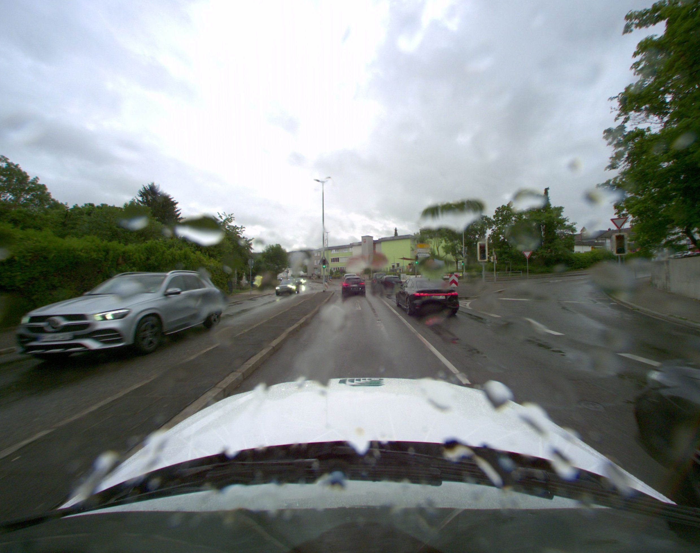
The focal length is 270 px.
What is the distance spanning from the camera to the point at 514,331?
23.0 ft

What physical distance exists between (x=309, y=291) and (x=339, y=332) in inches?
848

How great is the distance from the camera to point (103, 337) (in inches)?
220

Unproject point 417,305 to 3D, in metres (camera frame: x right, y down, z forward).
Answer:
(2.38, 0.99, 9.56)

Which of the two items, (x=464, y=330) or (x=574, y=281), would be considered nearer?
(x=464, y=330)

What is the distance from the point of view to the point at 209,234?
81.4ft

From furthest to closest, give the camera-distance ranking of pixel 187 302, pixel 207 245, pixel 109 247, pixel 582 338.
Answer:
pixel 207 245, pixel 109 247, pixel 187 302, pixel 582 338

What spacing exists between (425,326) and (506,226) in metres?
47.5

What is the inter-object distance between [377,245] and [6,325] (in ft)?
242

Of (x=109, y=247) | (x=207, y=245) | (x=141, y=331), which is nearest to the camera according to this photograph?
(x=141, y=331)

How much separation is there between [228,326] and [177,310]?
189 centimetres

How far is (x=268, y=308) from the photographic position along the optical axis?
44.0 ft

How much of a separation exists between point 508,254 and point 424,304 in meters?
52.6

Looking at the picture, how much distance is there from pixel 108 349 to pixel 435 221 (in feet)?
165

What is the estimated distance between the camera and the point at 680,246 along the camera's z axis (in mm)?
17735

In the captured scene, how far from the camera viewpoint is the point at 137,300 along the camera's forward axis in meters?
5.89

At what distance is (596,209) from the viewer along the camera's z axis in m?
17.3

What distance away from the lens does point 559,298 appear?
46.7 feet

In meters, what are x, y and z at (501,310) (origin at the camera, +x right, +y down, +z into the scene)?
(6.08, 1.35, 10.82)

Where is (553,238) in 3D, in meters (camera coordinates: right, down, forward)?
(40.14, -7.50, 52.86)

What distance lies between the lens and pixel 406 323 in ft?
27.4

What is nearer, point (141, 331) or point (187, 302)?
point (141, 331)

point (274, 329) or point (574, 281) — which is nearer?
point (274, 329)
